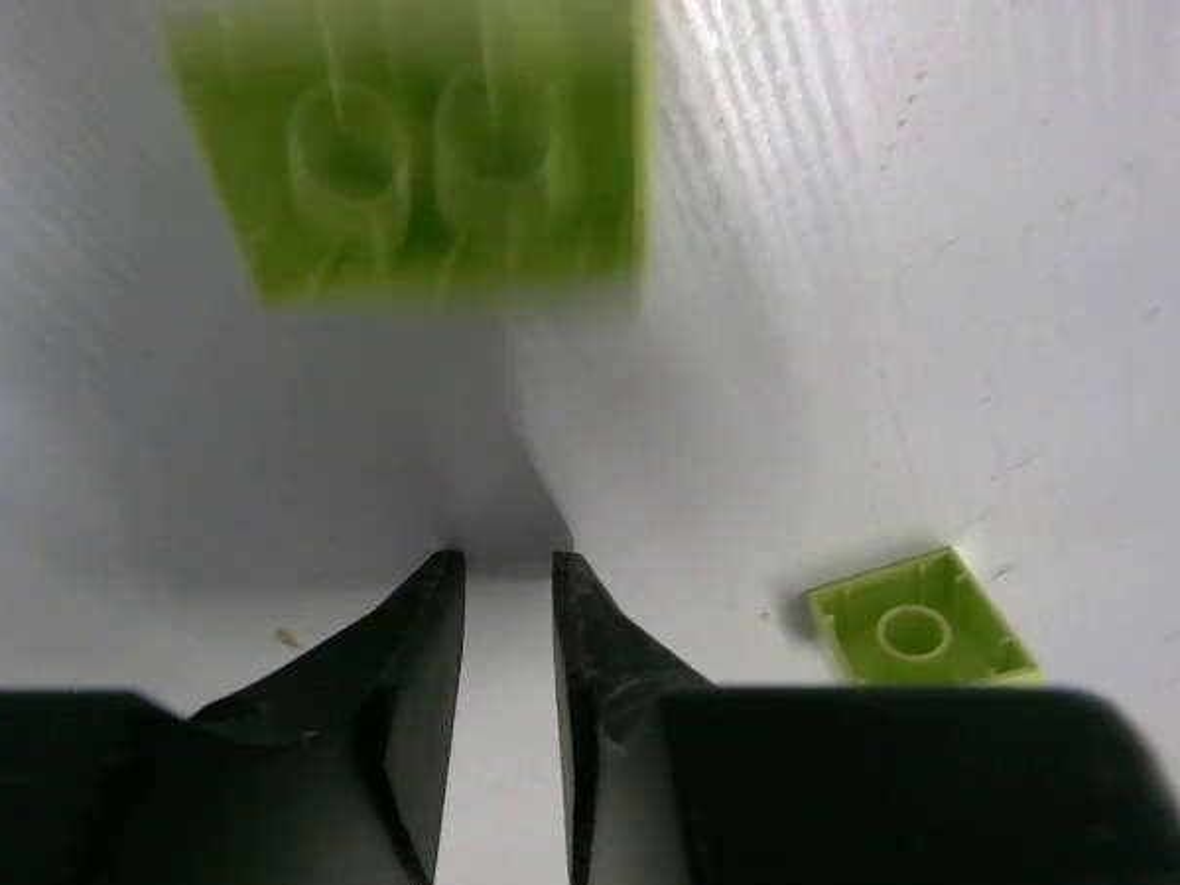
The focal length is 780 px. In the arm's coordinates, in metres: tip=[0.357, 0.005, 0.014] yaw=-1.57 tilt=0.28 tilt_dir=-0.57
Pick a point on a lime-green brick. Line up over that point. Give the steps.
Lime-green brick: at (907, 621)
Spot straight below the gripper: (506, 563)
Gap right in the image ≈ 0.080 m
Gap up in the image ≈ -0.014 m
Image right, in the arm's axes = (cos(yaw), sin(yaw)) = (cos(-1.57), sin(-1.57)) = (0.001, -1.000)
Image up, in the arm's axes = (-sin(yaw), cos(yaw)) = (1.000, 0.001)
Move = gap right · image right + gap up · image up = 0.080 · (0.001, -1.000) + (-0.014) · (1.000, 0.001) = (-0.014, -0.080) m
Goal = tip + move = (0.357, 0.005) + (-0.014, -0.080) = (0.343, -0.075) m
Distance to move = √((-0.014)² + (-0.080)²) = 0.081 m
Lined up before moving (within 0.02 m)? 0.081 ≥ 0.02, so no
